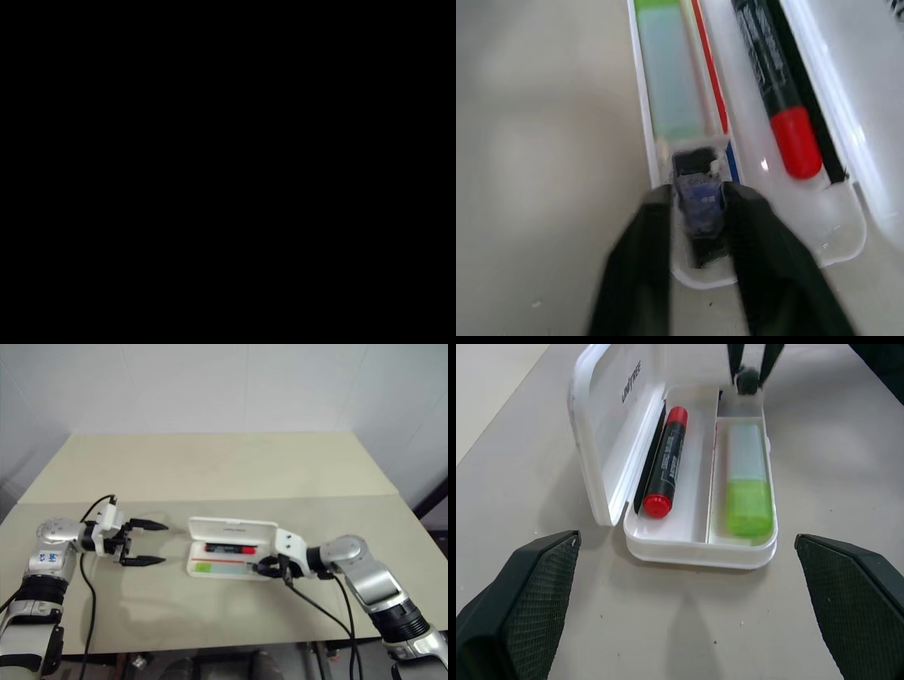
- What's the camera's distance to the chunky lime-green highlighter seen at (746, 481) in mm? Use a full sentence.
- The camera's distance to the chunky lime-green highlighter seen at (746, 481) comes out to 211 millimetres.
- Find the distance between the spot at (702, 621) and the camera. Report lengths in mm. Use a full sentence.
- In this image, the depth of the spot at (702, 621) is roughly 161 millimetres.
- Kindly provide the distance between the chunky lime-green highlighter seen at (746, 481) and the spot at (619, 442). Report lengths in mm. Use a full sentence.
- The chunky lime-green highlighter seen at (746, 481) and the spot at (619, 442) are 86 millimetres apart.
- Okay, the spot at (841, 639) versus the spot at (619, 442): which one's closer to the camera? Use a full sentence.
- Between the spot at (619, 442) and the spot at (841, 639), the nearer to the camera turns out to be the spot at (841, 639).
- What's the distance from my viewpoint to the spot at (657, 368) in mm? Use a full sentence.
- The depth of the spot at (657, 368) is 275 millimetres.
- How much farther away does the spot at (892, 398) sit than the spot at (760, 618) in mm? Use a full sentence.
- The spot at (892, 398) is more remote from the camera than the spot at (760, 618) by 144 millimetres.
- How much distance separates the camera from the spot at (702, 597) in mm? Use a full sentence.
- The range from the camera to the spot at (702, 597) is 170 millimetres.
- How much is the distance from the spot at (702, 597) to the spot at (892, 398) in mm? Use a full sentence.
- The direct distance between the spot at (702, 597) and the spot at (892, 398) works out to 275 millimetres.
